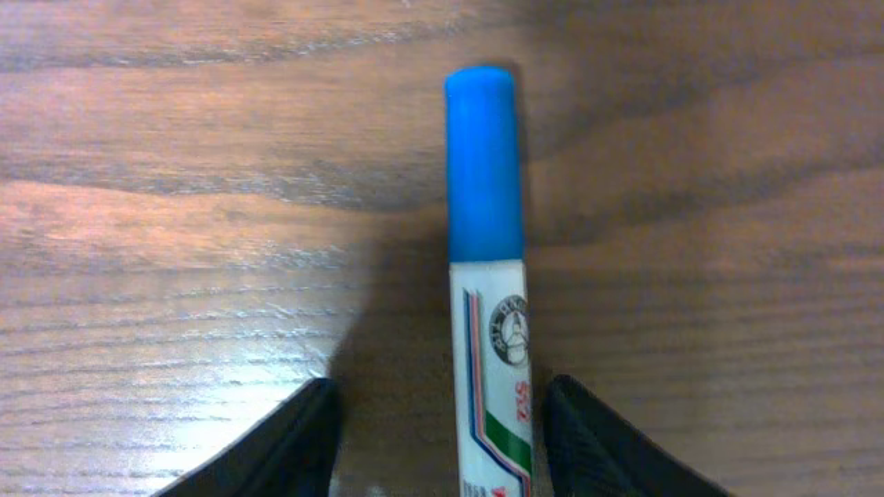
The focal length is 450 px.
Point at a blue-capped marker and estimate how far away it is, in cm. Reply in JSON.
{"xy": [486, 243], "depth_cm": 8.6}
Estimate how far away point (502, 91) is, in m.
0.09
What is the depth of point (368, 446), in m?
0.10
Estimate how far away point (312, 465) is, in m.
0.08
